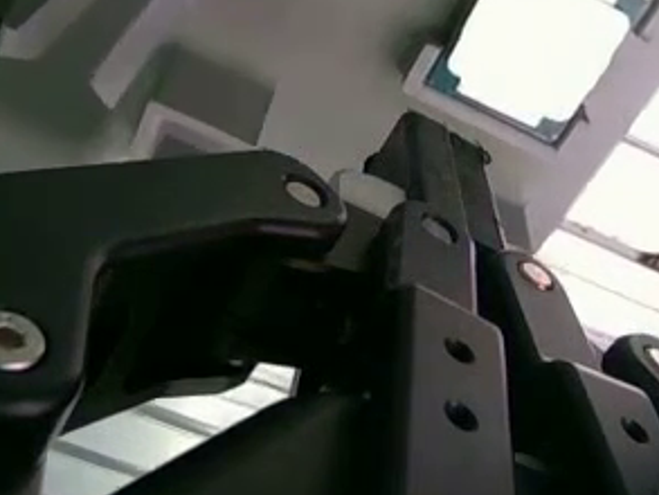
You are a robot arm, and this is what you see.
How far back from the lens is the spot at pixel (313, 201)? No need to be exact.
11 cm
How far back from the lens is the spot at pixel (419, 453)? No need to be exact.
8 cm
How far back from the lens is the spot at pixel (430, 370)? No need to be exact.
9 cm
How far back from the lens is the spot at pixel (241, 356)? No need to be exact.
11 cm
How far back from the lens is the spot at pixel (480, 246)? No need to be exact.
13 cm
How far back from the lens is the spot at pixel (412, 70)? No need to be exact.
27 cm
